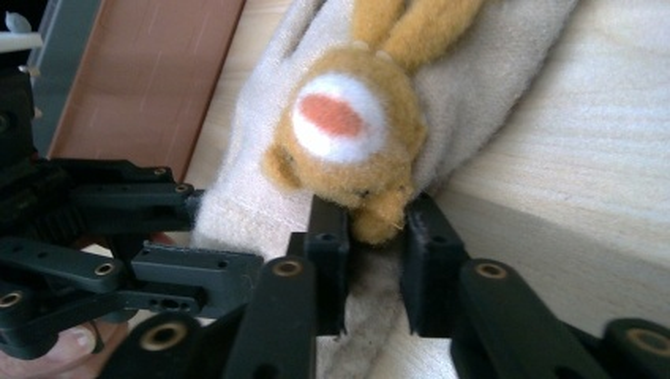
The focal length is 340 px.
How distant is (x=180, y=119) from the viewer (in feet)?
0.738

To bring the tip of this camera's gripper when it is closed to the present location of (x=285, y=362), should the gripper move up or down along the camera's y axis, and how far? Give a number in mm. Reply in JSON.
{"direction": "down", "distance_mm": 17}

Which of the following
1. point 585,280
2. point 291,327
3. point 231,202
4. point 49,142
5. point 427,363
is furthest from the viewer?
point 49,142

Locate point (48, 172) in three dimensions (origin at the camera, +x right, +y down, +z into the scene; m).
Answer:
(-0.125, -0.007, 0.148)

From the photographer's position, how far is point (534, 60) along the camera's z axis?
9.2 centimetres

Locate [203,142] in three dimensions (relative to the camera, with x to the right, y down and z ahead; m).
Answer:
(-0.090, -0.032, 0.234)

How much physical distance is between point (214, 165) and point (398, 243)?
0.527 feet

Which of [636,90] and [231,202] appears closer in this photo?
[636,90]

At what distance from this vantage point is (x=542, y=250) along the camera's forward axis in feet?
0.277

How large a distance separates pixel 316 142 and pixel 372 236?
28mm

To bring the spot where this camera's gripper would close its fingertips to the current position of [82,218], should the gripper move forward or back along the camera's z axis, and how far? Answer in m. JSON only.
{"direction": "forward", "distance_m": 0.034}

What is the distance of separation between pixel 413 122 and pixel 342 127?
0.064 ft

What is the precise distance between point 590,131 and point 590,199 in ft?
0.056

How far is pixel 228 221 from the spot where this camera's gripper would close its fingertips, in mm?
46

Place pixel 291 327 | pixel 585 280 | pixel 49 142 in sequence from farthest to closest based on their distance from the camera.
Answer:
1. pixel 49 142
2. pixel 585 280
3. pixel 291 327

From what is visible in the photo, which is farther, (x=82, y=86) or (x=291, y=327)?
(x=82, y=86)

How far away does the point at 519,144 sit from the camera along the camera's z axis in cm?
9.4

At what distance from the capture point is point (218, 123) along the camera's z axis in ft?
0.738

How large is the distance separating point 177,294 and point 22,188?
103 millimetres

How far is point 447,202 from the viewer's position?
101mm

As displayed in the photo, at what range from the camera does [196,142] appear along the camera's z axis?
0.241 meters

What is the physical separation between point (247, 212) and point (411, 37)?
72 millimetres

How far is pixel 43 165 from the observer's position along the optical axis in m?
0.153

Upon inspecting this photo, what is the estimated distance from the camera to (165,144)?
22.2 centimetres

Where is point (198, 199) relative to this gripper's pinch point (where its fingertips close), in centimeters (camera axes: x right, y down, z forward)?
(-6.4, -0.2, 2.7)

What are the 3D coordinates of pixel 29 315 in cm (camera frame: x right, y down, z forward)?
(-8.4, 3.5, 9.4)

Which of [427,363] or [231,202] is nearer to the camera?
[427,363]
